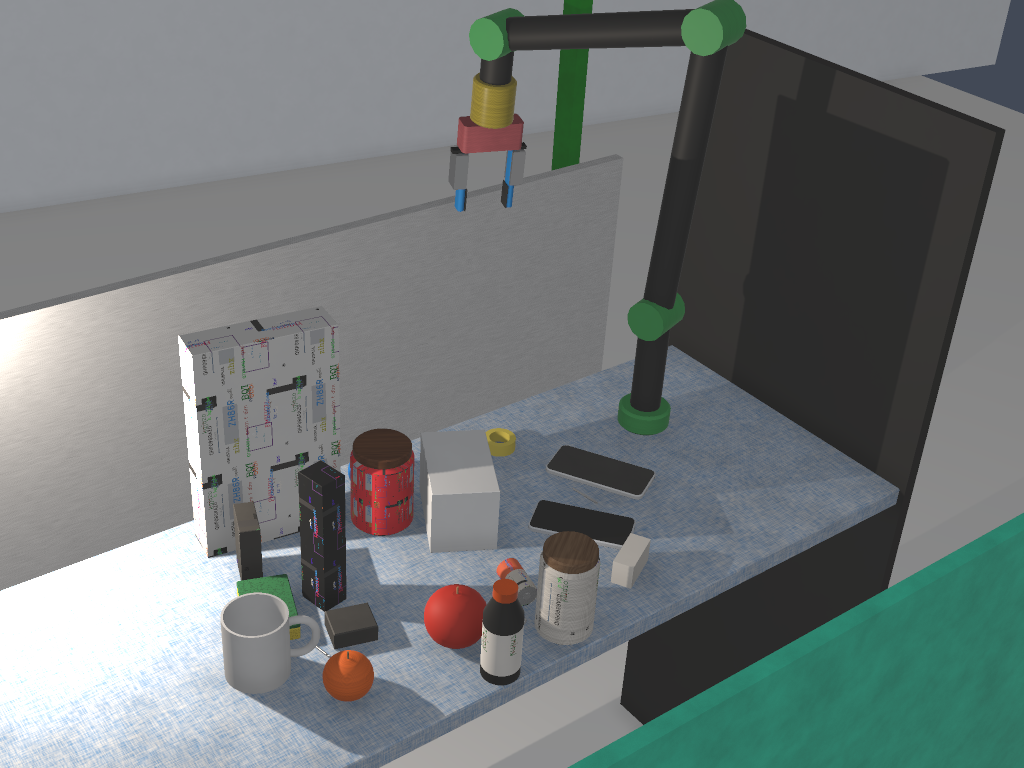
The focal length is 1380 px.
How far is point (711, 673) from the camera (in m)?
2.588
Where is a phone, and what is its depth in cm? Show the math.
Pixel: (581, 521)
Opposite edges: (532, 514), (629, 534)
Span in the image = sqrt((629 - 532)^2 + (534 - 514)^2) = 99 px
Physical span: about 14.0 cm
Depth = focal length * physical span / span in the image = 1380 * 14.0 / 99 = 195.2 cm
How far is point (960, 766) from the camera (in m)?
1.776
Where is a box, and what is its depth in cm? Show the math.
Pixel: (248, 541)
Opposite edges: (245, 503), (250, 578)
Span in the image = sqrt((250 - 245)^2 + (578 - 503)^2) = 75 px
Physical span: about 9.7 cm
Depth = focal length * physical span / span in the image = 1380 * 9.7 / 75 = 178.5 cm
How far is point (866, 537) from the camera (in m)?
2.158
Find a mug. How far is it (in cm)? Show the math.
Pixel: (260, 653)
Opposite edges: (267, 594), (274, 688)
Span in the image = sqrt((274 - 267)^2 + (688 - 594)^2) = 94 px
Physical span: about 11.3 cm
Depth = focal length * physical span / span in the image = 1380 * 11.3 / 94 = 165.9 cm
